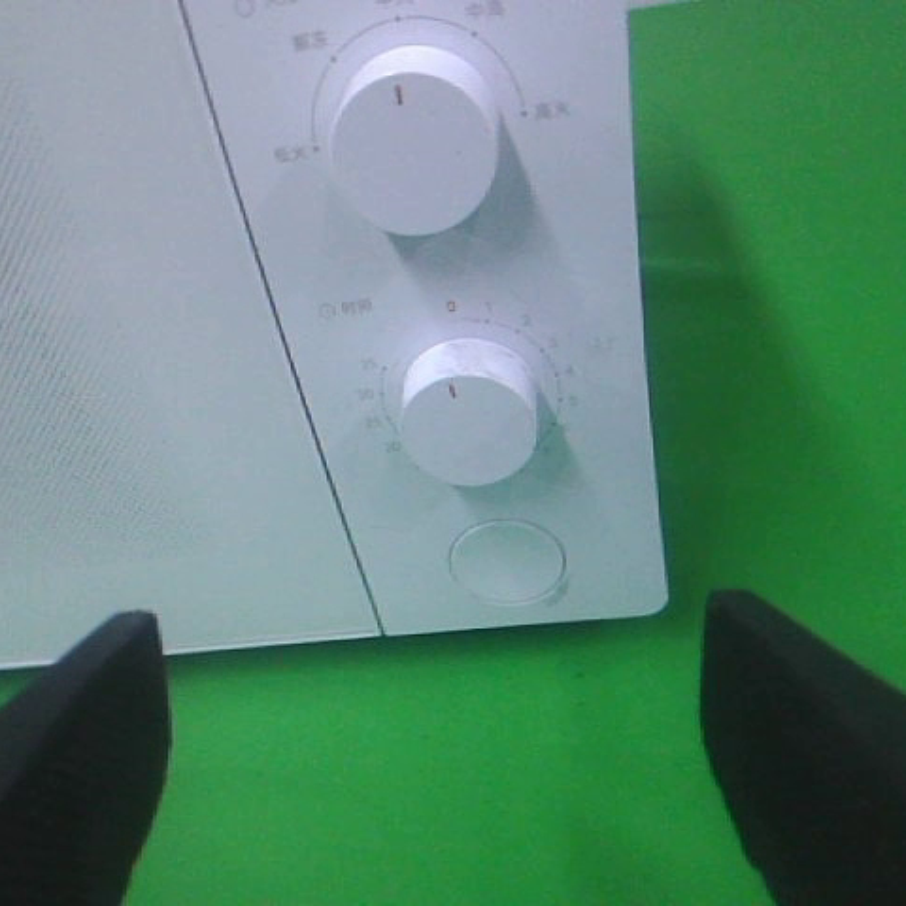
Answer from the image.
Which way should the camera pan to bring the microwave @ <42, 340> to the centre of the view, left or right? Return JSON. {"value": "left"}
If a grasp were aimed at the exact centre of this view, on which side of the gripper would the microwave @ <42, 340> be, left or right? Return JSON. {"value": "left"}
